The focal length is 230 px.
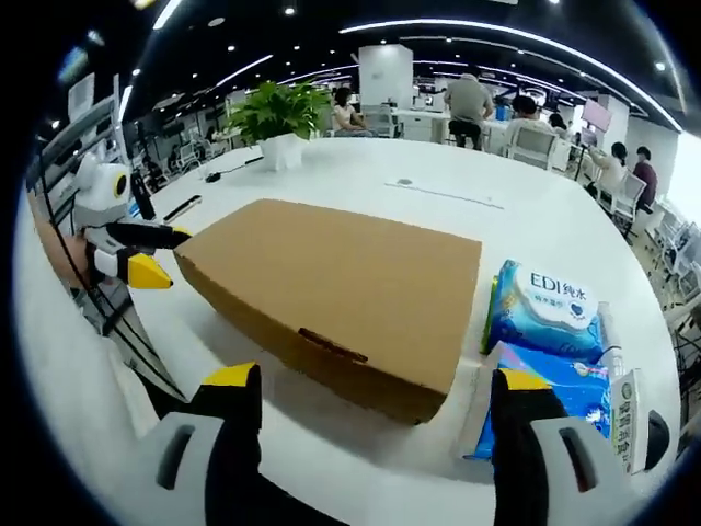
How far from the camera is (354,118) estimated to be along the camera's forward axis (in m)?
2.653

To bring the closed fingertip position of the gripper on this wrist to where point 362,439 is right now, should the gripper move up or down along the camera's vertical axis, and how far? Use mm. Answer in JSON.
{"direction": "down", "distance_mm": 87}

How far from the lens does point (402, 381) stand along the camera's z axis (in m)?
0.098

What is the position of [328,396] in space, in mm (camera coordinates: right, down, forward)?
(-34, 116, 183)

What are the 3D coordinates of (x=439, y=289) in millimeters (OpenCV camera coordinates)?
(47, 15, 144)

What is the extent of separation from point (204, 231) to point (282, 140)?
0.546 metres

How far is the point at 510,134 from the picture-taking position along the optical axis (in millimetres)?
1557

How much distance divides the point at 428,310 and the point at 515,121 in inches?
88.29

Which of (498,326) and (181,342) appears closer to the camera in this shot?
(498,326)

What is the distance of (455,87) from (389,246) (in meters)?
2.678

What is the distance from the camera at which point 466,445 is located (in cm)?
12.4

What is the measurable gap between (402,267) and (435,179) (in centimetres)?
47.2

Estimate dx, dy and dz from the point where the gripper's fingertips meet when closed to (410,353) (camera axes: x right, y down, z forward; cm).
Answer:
(1.0, -1.2, -2.0)

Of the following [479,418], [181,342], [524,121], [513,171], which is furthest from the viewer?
[524,121]

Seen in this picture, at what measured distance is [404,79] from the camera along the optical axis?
3933mm

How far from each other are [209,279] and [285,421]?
0.139 metres

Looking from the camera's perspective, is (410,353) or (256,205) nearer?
(410,353)

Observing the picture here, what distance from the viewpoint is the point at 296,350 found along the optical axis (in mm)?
132

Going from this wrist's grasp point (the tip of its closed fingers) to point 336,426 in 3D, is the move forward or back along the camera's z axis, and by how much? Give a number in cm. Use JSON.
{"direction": "forward", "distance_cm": 3.4}

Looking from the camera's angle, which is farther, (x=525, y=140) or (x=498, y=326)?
(x=525, y=140)

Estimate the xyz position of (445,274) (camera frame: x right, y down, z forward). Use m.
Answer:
(0.055, 0.005, 0.156)

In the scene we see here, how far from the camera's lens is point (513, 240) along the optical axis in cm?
33.9

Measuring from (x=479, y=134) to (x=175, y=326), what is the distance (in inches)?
110.87

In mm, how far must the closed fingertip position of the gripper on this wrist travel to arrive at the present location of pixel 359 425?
87

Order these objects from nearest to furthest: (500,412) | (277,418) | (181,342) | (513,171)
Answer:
(500,412) < (277,418) < (181,342) < (513,171)

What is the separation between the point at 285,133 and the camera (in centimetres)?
61.0

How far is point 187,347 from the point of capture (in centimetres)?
21.6
